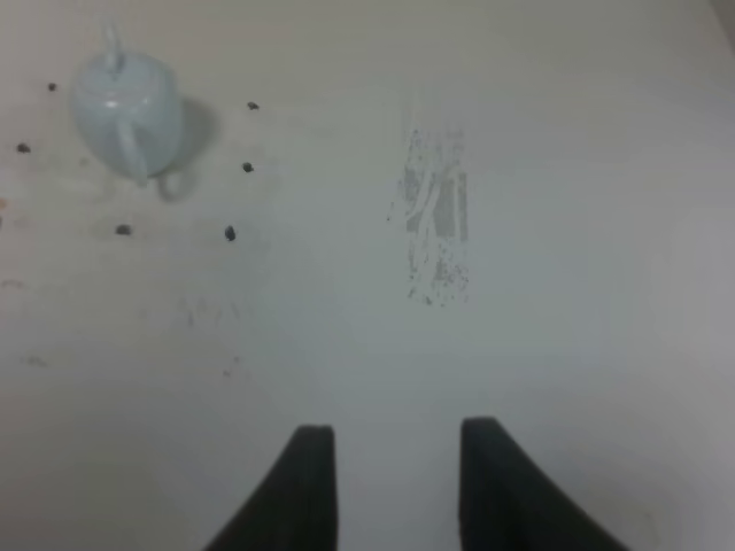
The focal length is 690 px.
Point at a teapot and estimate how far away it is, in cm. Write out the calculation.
Position in the image: (126, 102)
Edges: (93, 152), (161, 63)
Size in the image = √((161 - 93)² + (152 - 63)²) = 112 px
True size ≈ 7.6 cm
Depth = focal length × true size / size in the image = 690 × 7.6 / 112 = 46.8 cm
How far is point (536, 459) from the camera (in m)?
0.38
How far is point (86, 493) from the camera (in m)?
0.10
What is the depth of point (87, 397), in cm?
39.4
